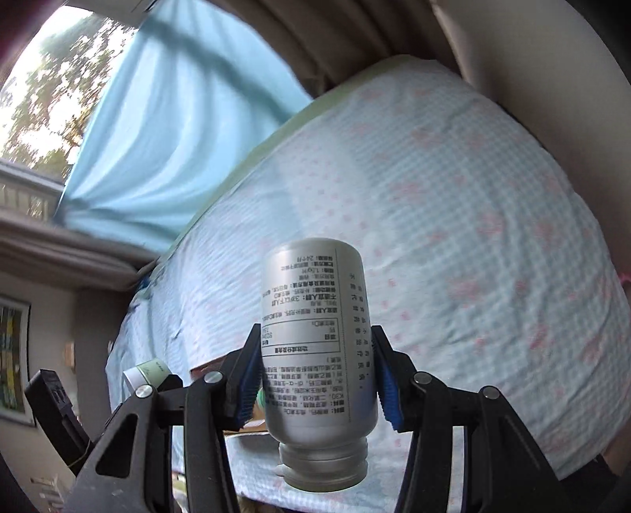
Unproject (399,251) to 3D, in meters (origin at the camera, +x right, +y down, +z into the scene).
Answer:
(0.142, -0.029, 0.394)

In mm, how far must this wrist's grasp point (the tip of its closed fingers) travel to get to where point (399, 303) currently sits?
286

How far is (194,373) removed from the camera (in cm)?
52.5

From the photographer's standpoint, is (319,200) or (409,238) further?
(319,200)

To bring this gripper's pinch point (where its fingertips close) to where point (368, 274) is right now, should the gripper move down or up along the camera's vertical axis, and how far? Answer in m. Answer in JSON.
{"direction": "up", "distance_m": 0.027}

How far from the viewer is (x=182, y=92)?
57.7 centimetres

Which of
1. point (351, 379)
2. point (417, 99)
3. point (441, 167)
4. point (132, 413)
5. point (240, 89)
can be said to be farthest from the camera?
point (240, 89)

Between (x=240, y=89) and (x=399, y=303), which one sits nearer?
(x=399, y=303)

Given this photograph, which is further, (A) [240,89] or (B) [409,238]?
(A) [240,89]

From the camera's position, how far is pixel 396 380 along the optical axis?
0.08 metres

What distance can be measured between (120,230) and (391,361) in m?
1.47

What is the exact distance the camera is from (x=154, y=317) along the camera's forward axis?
0.95m

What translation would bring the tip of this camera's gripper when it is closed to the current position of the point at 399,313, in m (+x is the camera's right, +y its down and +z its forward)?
(0.136, 0.036, 0.248)

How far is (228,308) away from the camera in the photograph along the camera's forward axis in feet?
2.05

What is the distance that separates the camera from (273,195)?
1.965 feet

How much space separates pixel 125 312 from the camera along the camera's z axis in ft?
3.73

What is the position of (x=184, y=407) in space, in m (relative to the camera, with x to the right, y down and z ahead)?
(-0.045, 0.048, 0.065)

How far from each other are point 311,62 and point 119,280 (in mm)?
1356

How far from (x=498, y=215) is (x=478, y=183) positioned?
0.07 m

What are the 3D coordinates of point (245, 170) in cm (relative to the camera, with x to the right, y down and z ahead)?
(-22.4, -31.2, 69.8)

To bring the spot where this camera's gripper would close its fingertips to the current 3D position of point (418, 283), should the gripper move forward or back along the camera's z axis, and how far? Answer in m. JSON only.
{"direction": "forward", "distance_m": 0.237}

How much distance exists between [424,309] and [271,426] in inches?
12.99

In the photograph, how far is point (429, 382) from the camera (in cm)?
7.2

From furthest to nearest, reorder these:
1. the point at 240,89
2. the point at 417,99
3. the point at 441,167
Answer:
the point at 240,89 > the point at 417,99 > the point at 441,167

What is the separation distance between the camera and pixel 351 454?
2.99 inches

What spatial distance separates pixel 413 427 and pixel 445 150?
45.6 cm

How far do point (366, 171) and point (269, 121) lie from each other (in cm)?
61.2
